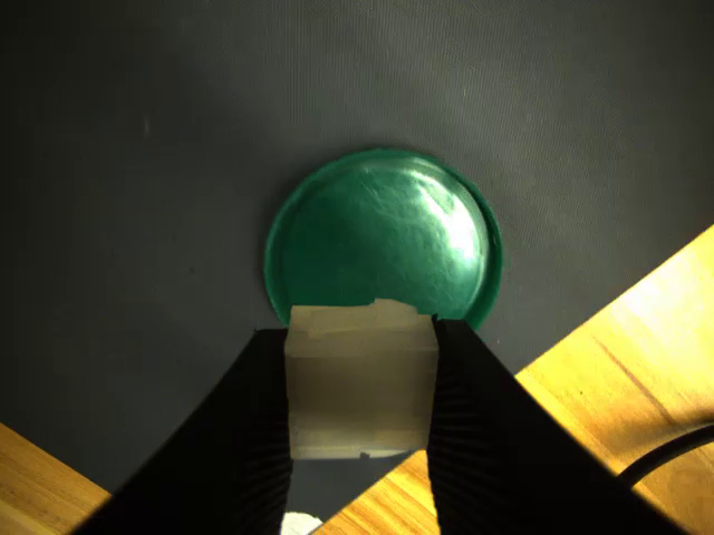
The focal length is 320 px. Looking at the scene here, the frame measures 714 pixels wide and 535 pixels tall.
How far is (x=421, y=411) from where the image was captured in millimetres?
85

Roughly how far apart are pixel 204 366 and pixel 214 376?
1.0cm

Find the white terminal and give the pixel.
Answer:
(359,378)

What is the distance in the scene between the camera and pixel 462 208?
0.19 meters

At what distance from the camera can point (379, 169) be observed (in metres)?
0.19

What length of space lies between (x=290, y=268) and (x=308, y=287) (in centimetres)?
1.6

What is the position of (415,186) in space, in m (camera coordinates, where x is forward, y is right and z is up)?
(0.189, 0.034, 0.056)

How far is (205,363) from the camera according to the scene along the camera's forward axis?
7.38 inches

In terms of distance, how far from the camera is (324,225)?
0.624ft

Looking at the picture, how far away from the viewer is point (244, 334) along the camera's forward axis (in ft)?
0.61

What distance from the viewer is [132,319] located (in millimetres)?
184

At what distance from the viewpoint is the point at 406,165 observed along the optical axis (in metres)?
0.19

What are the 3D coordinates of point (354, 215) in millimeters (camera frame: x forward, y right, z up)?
(190, -4, 37)
